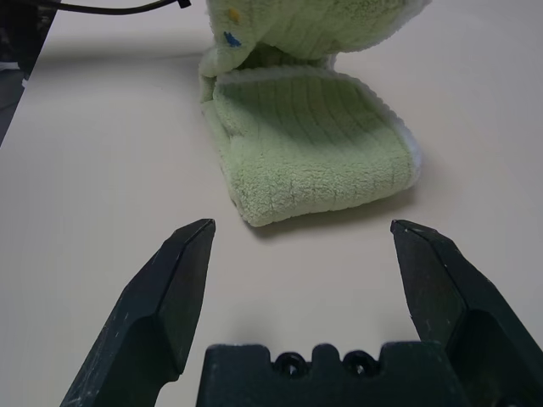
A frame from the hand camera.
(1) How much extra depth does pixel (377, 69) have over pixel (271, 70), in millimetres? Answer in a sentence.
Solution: The depth gap between pixel (271, 70) and the farther pixel (377, 69) is 101 millimeters.
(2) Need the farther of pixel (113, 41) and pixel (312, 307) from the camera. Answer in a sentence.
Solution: From the camera's viewpoint, the farther of pixel (113, 41) and pixel (312, 307) is pixel (113, 41).
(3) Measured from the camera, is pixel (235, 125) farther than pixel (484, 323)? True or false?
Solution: true
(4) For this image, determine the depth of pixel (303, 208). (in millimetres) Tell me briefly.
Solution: The depth at pixel (303, 208) is 202 millimeters.
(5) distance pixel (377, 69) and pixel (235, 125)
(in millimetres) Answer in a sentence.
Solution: A string stretched from pixel (377, 69) to pixel (235, 125) would measure 216 millimeters.
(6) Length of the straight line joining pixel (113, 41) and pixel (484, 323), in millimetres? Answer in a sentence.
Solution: Measured in 3D, the distance from pixel (113, 41) to pixel (484, 323) is 402 millimeters.
